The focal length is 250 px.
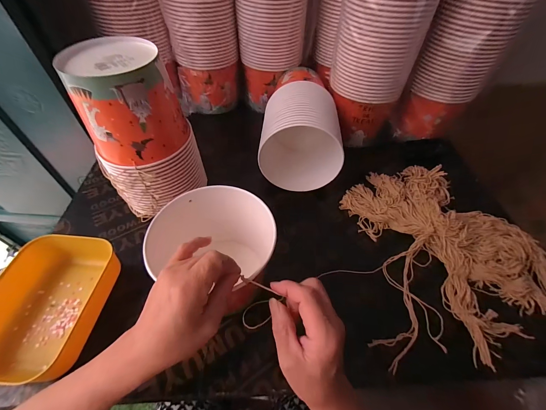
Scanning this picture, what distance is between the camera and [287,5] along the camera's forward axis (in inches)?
20.98

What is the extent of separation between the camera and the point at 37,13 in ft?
1.56

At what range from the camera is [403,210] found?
49.9 centimetres

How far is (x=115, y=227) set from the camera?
0.48m

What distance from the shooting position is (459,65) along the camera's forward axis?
49.9cm

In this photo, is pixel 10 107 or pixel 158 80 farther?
pixel 10 107

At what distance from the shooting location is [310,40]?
2.090ft

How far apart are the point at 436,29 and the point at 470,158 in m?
1.25

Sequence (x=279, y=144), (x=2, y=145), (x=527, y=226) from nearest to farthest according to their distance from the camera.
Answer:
(x=279, y=144) < (x=2, y=145) < (x=527, y=226)

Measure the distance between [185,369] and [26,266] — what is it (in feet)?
0.96

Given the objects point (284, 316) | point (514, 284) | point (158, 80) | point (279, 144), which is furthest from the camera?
point (279, 144)

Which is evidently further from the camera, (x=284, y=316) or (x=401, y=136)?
(x=401, y=136)

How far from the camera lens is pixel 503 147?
49.43 inches

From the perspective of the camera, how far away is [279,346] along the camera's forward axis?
0.24 meters

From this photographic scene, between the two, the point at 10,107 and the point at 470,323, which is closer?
the point at 470,323

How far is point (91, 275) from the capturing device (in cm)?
41.7

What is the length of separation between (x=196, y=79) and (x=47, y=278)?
531 mm

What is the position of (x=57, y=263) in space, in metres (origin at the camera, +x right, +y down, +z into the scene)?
(-0.361, 0.099, 0.421)

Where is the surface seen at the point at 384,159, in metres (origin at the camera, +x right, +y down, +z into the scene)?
(0.297, -0.121, 0.666)

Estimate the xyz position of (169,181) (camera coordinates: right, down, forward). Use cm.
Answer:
(-18.7, -4.2, 45.2)

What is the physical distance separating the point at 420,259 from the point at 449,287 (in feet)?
0.22

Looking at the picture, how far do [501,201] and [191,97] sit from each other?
1528 millimetres

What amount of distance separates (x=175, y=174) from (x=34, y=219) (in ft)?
3.69
